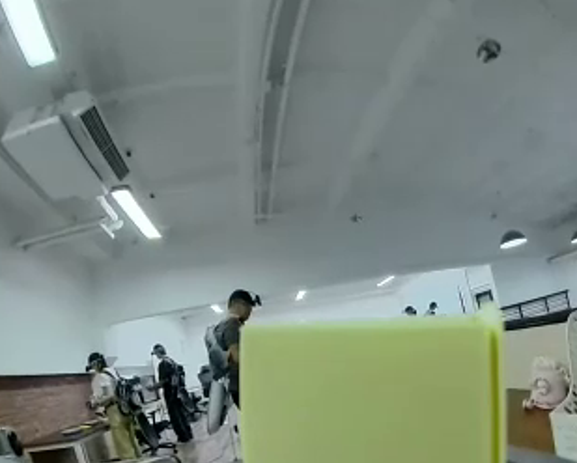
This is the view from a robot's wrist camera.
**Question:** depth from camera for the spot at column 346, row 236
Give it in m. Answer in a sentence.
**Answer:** The spot at column 346, row 236 appears at a camera distance of 5.2 metres.

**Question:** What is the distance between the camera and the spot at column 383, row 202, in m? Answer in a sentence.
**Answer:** By my estimate, the spot at column 383, row 202 is 5.1 metres from the camera.

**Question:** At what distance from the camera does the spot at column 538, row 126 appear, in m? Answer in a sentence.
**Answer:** The spot at column 538, row 126 is at a depth of 2.9 metres.

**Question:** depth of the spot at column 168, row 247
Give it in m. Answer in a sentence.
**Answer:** Looking through the camera, the spot at column 168, row 247 is about 5.2 metres away.

